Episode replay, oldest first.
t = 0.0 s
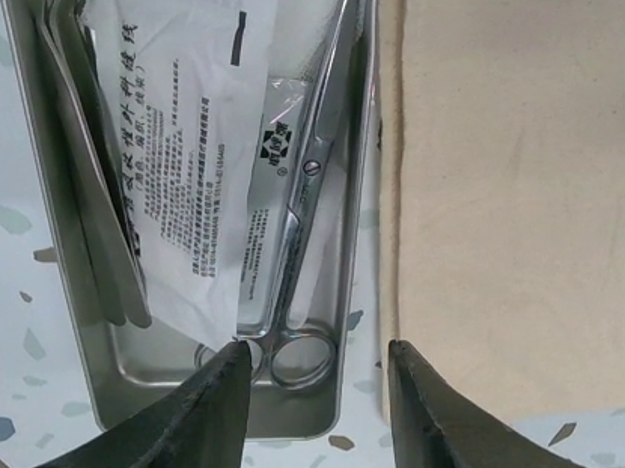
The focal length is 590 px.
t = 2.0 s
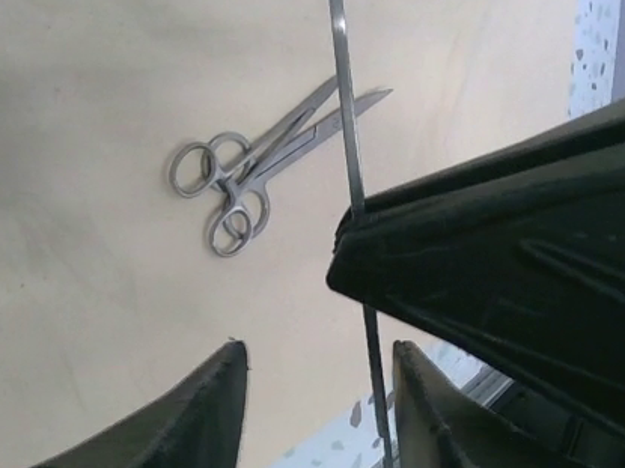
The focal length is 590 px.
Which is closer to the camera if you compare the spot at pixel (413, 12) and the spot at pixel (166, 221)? The spot at pixel (166, 221).
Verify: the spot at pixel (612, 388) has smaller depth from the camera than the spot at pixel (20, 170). Yes.
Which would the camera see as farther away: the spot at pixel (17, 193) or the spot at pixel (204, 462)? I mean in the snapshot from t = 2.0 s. The spot at pixel (17, 193).
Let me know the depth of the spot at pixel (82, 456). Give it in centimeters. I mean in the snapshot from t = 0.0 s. 8.1 centimeters.
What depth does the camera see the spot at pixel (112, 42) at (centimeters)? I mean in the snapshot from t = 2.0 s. 22.4 centimeters.
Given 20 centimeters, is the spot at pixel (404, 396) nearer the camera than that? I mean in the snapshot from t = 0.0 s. Yes.
